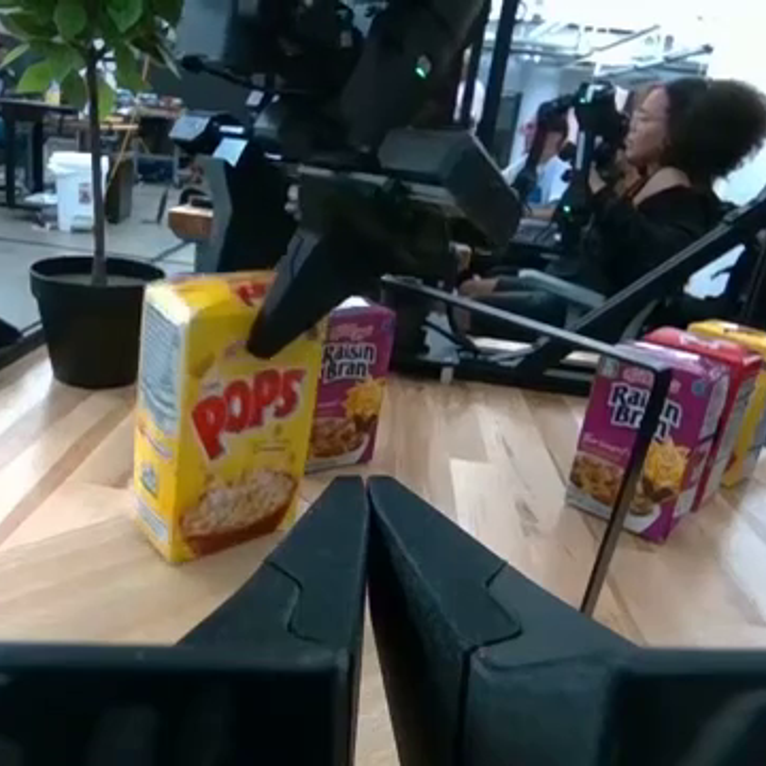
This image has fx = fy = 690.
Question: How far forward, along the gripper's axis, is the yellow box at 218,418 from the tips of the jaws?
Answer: approx. 18.1 centimetres

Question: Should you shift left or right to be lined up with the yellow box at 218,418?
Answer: left

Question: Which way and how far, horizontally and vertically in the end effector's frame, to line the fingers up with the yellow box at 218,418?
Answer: left by 5.0 centimetres, down by 5.9 centimetres

